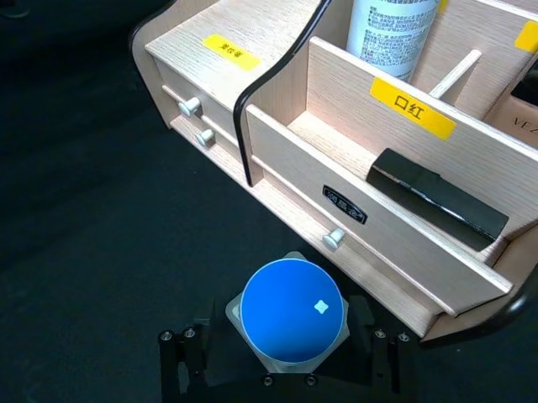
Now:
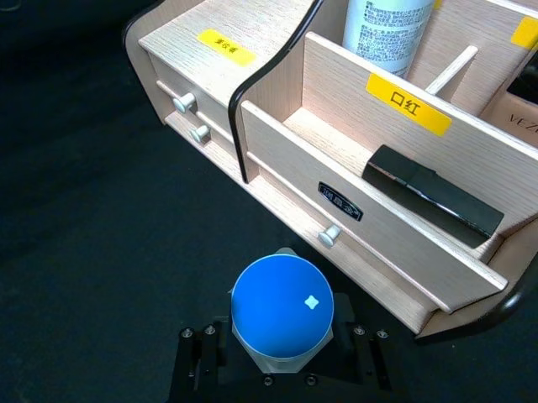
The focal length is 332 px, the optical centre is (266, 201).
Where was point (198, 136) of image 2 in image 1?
[203, 140]
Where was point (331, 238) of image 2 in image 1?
[335, 241]
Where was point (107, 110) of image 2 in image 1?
[113, 114]
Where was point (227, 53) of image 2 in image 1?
[232, 57]
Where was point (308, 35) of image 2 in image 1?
[312, 40]
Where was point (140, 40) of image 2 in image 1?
[147, 46]
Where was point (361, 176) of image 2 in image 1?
[366, 180]
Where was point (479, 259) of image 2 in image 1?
[484, 262]
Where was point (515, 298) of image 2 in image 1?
[520, 301]
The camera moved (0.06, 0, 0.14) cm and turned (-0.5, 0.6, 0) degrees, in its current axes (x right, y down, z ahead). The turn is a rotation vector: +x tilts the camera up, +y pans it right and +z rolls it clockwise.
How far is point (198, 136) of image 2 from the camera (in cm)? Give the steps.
Same point in image 1: (203, 140)
Lens distortion: small
Without the rotation = (203, 140) rotated by (0.5, -0.6, 0) degrees = (199, 137)
Parallax in x = 199 − 198 = 1 px, too small to triangulate
Depth ≈ 27.1 cm
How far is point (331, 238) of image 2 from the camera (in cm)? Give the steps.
Same point in image 1: (335, 241)
Lens distortion: small
Without the rotation = (335, 241) rotated by (0.5, -0.6, 0) degrees = (331, 238)
Parallax in x = 331 − 331 = 0 px, too small to triangulate
Depth ≈ 22.1 cm
